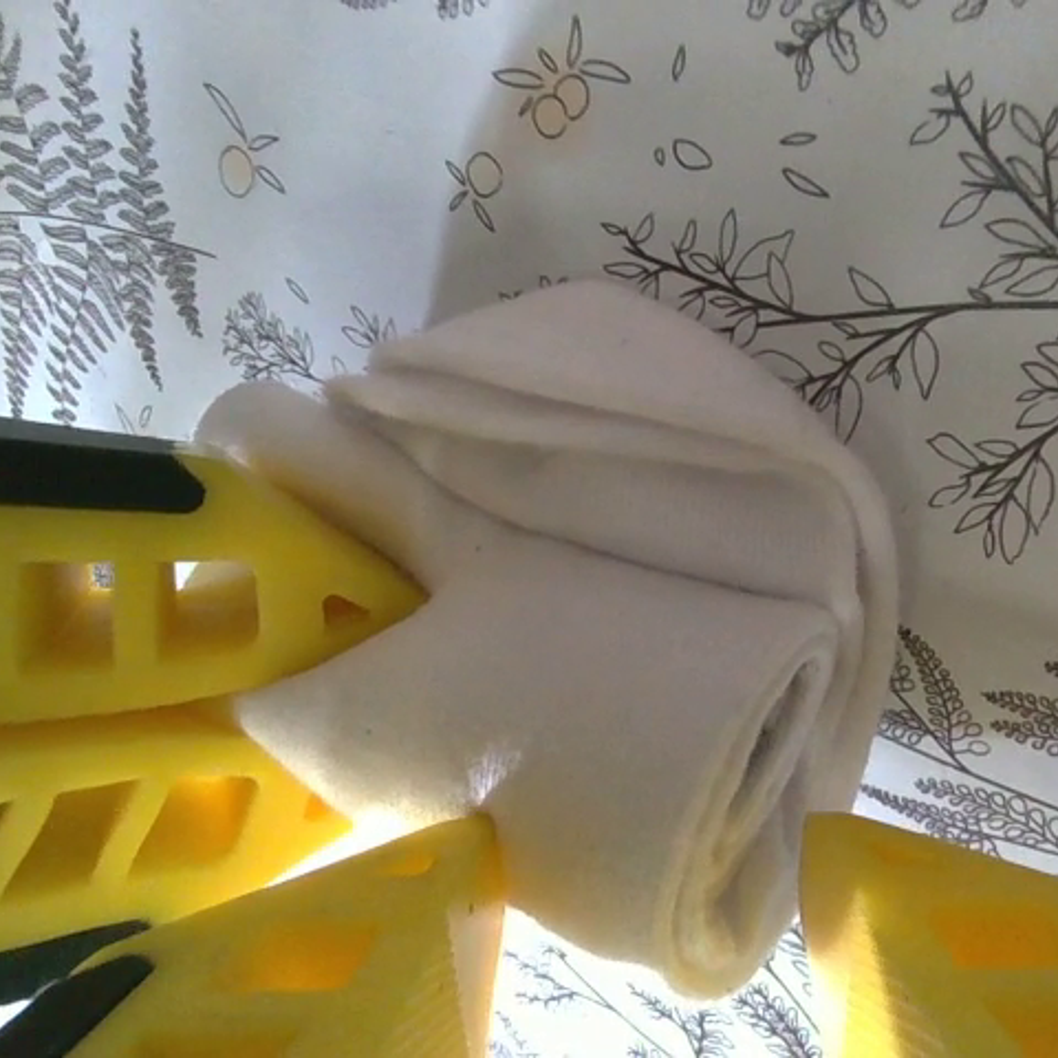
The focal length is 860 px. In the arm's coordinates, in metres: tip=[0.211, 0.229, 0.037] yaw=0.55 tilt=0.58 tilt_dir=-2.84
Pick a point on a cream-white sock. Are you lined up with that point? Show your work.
Cream-white sock: pixel (591, 640)
Going straight down, the gripper lands at: (652, 856)
Error right in the image ~ -0.007 m
Error up in the image ~ 0.024 m
Image right, in the arm's axes = (cos(yaw), sin(yaw)) = (cos(0.55), sin(0.55)) = (0.853, 0.523)
Image up, in the arm's axes = (-sin(yaw), cos(yaw)) = (-0.523, 0.853)
Move = error right * image right + error up * image up = -0.007 * (0.853, 0.523) + 0.024 * (-0.523, 0.853) = (-0.019, 0.017) m
Target = tip + move = (0.211, 0.229) + (-0.019, 0.017) = (0.192, 0.246) m
Length of the move = sqrt((-0.019)**2 + 0.017**2) = 0.025 m
Lined up (within 0.02 m)? 0.025 >= 0.02, so no
